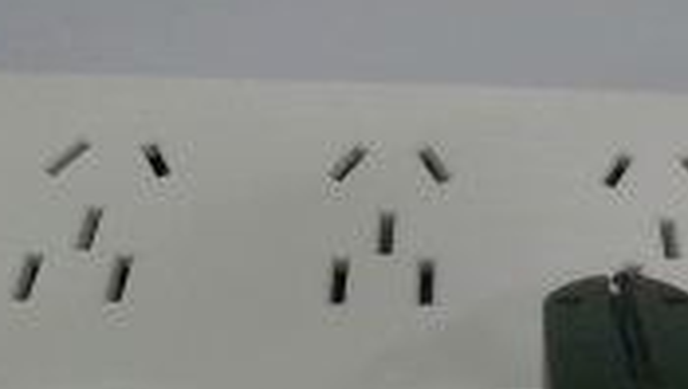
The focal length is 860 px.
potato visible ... 0
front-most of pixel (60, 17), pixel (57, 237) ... pixel (57, 237)
